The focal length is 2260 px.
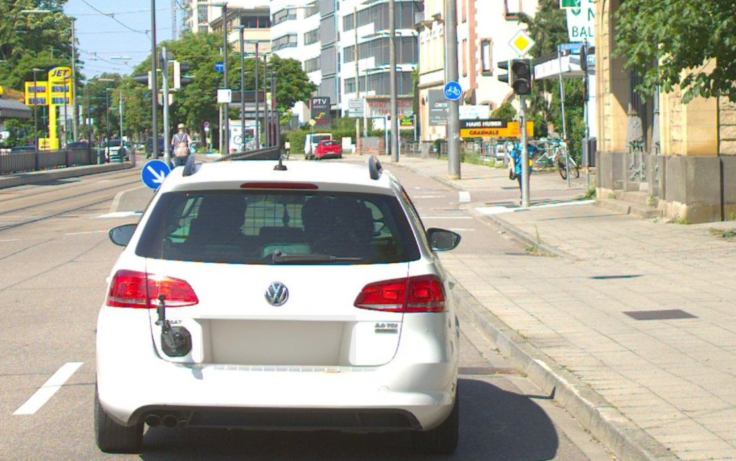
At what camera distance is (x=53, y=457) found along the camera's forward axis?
36.4 feet

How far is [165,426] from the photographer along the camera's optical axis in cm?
989

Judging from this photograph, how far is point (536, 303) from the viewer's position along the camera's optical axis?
20555 mm

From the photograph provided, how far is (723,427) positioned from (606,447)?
69 cm

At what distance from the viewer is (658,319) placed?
18327mm

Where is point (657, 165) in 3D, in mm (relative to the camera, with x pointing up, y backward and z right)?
(1242, -43275, 5535)

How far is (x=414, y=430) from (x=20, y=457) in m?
2.24

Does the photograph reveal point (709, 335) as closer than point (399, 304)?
No

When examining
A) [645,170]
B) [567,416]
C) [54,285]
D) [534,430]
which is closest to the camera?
[534,430]

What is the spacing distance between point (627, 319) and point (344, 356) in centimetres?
886

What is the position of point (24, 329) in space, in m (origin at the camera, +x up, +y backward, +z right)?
(-0.82, -18.89, -2.87)

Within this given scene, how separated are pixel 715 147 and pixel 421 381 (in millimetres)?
26073

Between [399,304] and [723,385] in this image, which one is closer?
[399,304]

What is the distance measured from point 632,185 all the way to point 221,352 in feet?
115

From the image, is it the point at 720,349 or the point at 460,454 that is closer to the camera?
the point at 460,454

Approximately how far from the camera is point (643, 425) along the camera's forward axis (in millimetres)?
11640

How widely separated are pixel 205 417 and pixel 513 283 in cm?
1393

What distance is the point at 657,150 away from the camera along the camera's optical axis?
142 feet

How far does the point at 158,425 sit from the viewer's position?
9762mm

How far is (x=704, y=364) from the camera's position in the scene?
14737 mm

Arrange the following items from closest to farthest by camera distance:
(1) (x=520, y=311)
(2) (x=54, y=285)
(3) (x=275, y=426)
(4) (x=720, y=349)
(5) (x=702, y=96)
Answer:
(3) (x=275, y=426), (4) (x=720, y=349), (1) (x=520, y=311), (2) (x=54, y=285), (5) (x=702, y=96)

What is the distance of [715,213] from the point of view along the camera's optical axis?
3533 centimetres

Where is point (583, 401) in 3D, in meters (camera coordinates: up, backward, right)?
(-1.01, -13.48, 1.28)
